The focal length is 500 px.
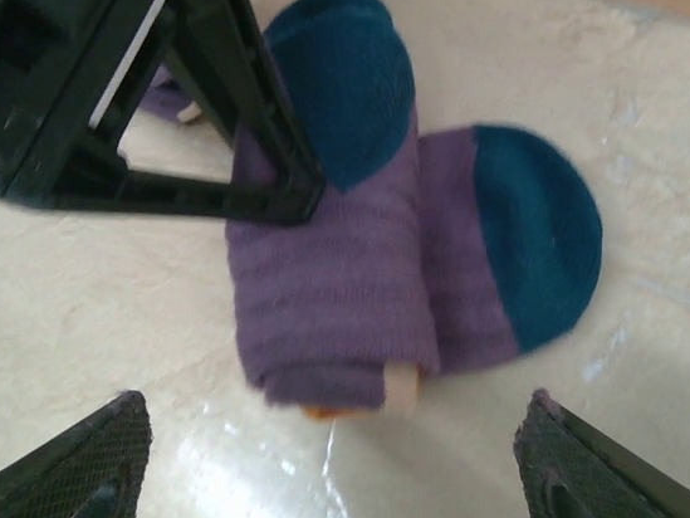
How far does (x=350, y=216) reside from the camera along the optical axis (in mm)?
134

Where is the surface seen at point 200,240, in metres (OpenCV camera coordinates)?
(-0.057, -0.007, 0.194)

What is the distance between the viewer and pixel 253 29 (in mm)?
103

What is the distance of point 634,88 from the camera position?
0.556 ft

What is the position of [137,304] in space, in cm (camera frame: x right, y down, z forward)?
(-8.1, 1.8, 19.2)

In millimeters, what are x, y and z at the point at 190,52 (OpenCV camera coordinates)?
(-36, -49, 115)

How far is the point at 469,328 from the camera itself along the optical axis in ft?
0.496

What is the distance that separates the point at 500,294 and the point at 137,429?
0.107 m

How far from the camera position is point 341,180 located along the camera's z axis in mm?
136

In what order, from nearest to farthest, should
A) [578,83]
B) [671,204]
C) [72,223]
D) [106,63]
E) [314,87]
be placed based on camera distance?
[106,63] → [314,87] → [671,204] → [578,83] → [72,223]

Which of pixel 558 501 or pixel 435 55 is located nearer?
pixel 558 501

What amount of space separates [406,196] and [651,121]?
0.092 m

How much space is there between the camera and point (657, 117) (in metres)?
0.164

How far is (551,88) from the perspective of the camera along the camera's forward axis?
0.177m

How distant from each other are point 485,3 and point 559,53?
38mm

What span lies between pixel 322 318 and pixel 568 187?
0.287 ft

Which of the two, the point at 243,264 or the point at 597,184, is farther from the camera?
the point at 597,184

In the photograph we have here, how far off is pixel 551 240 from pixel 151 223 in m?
0.152

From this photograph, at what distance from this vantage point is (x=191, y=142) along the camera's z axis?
0.211 metres

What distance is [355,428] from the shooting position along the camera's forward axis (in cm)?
15.7

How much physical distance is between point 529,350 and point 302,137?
0.297ft

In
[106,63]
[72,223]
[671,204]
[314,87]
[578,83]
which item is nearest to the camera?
[106,63]

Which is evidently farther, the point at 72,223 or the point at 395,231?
the point at 72,223
